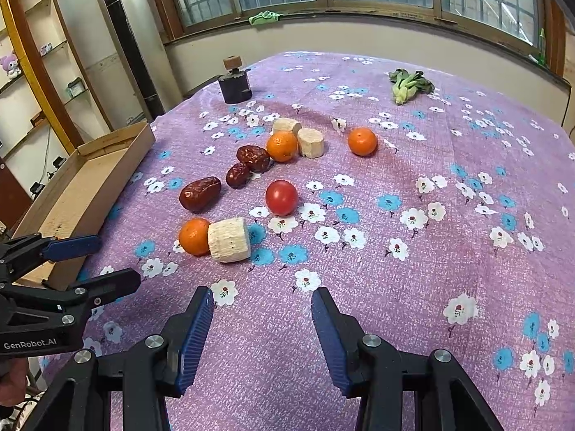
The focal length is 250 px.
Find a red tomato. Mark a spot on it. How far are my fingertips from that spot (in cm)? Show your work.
Where the fingertips would meet: at (262, 297), depth ≈ 12.9 cm
Red tomato: at (282, 197), depth ≈ 22.1 cm
Forward = object depth − fingertip depth = 22.1 − 12.9 = 9.2 cm
Right of the fingertips ≈ 1.8 cm
Down from the fingertips ≈ -6.3 cm
Straight-line distance = √(forward² + right² + down²) = √(9.2² + 1.8² + (-6.3)²) = 11.3 cm
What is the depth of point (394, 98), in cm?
35.0
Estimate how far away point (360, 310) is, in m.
0.163
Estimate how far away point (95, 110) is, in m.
1.596
